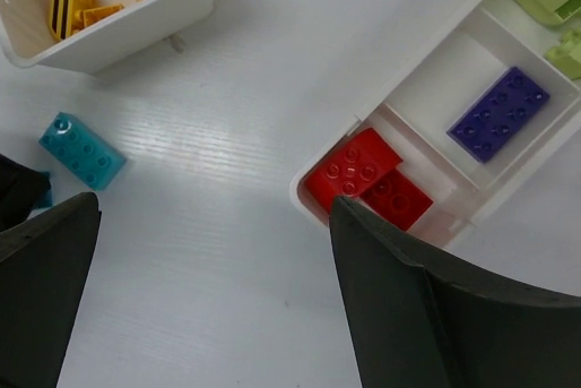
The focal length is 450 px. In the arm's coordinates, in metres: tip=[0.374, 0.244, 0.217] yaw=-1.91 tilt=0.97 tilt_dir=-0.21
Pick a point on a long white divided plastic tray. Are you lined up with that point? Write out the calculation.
Long white divided plastic tray: at (492, 39)
Going straight down, the gripper lands at: (270, 194)
Offset right in the picture ≈ 0.156 m
Offset up in the picture ≈ 0.107 m
Picture right, in the arm's axes = (cos(yaw), sin(yaw)) = (cos(-1.91), sin(-1.91)) = (-0.333, -0.943)
Picture up, in the arm's axes = (-sin(yaw), cos(yaw)) = (0.943, -0.333)
Move = offset right * picture right + offset up * picture up = 0.156 * (-0.333, -0.943) + 0.107 * (0.943, -0.333) = (0.049, -0.183) m
Target = tip + move = (0.374, 0.244) + (0.049, -0.183) = (0.423, 0.061) m
Length of the move = sqrt(0.049^2 + (-0.183)^2) = 0.189 m
Lined up (within 0.02 m)? 0.189 >= 0.02, so no
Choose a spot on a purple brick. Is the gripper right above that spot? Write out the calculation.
Purple brick: at (514, 100)
Going straight down, the gripper lands at: (270, 194)
Offset right in the picture ≈ 0.171 m
Offset up in the picture ≈ 0.066 m
Picture right, in the arm's axes = (cos(yaw), sin(yaw)) = (cos(-1.91), sin(-1.91)) = (-0.333, -0.943)
Picture up, in the arm's axes = (-sin(yaw), cos(yaw)) = (0.943, -0.333)
Move = offset right * picture right + offset up * picture up = 0.171 * (-0.333, -0.943) + 0.066 * (0.943, -0.333) = (0.005, -0.183) m
Target = tip + move = (0.374, 0.244) + (0.005, -0.183) = (0.379, 0.061) m
Length of the move = sqrt(0.005^2 + (-0.183)^2) = 0.183 m
Lined up (within 0.02 m)? 0.183 >= 0.02, so no
